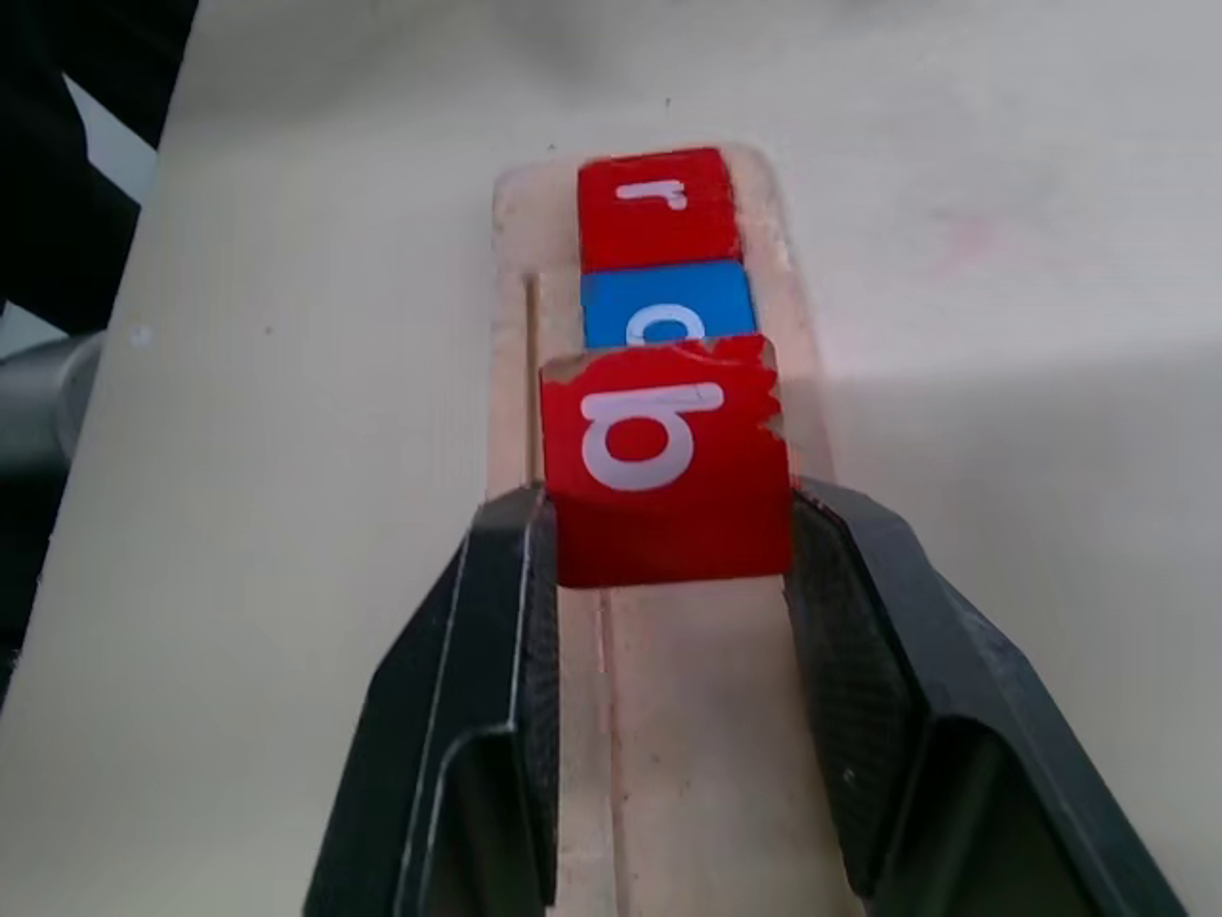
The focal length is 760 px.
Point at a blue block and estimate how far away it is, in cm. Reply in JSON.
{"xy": [680, 300], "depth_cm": 12.3}
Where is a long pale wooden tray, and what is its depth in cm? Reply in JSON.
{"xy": [694, 807], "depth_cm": 11.2}
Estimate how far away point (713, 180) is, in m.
0.133
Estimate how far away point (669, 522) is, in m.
0.093
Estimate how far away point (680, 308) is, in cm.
12.1
